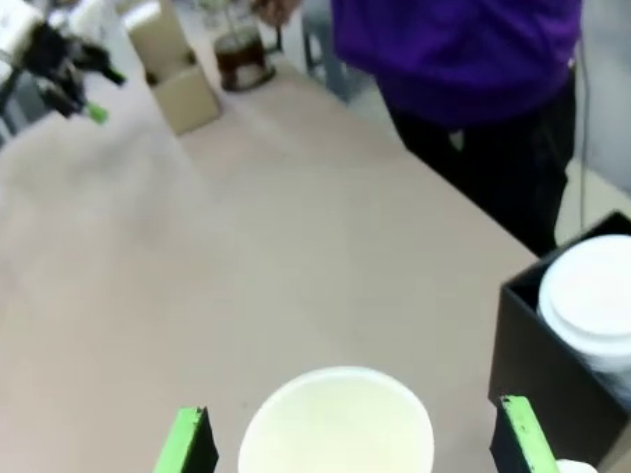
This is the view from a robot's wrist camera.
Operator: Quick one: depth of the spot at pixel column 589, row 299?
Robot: Close to 25.1 centimetres.
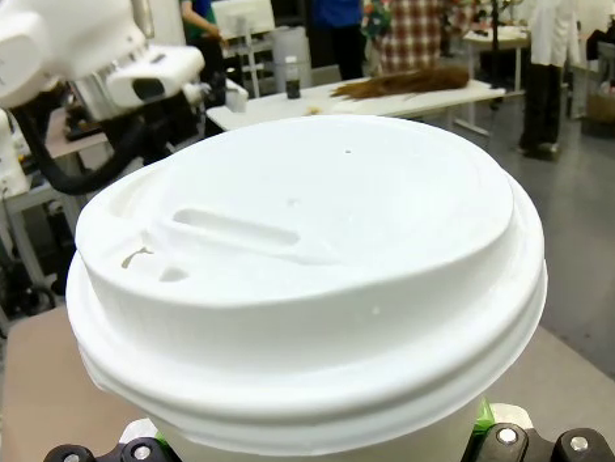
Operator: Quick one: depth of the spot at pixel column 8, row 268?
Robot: Close to 221.7 centimetres.
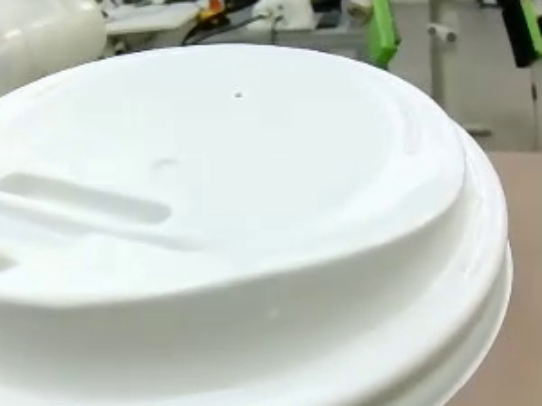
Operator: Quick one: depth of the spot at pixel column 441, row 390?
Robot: Close to 7.1 centimetres.
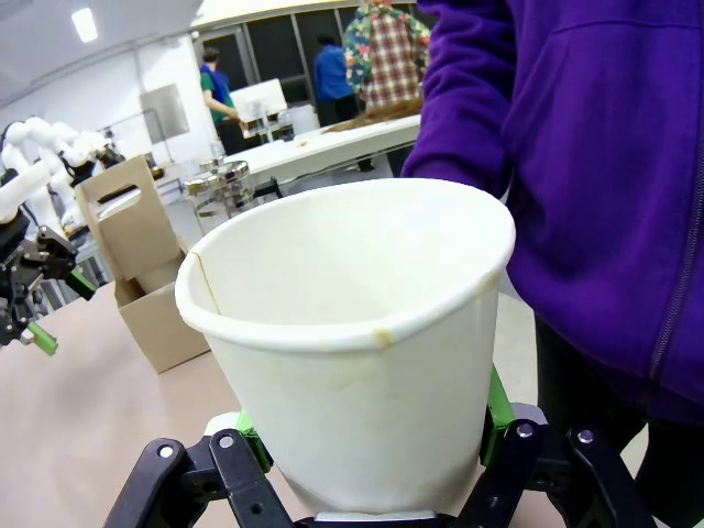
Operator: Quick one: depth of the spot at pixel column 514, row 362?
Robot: Close to 145.2 centimetres.
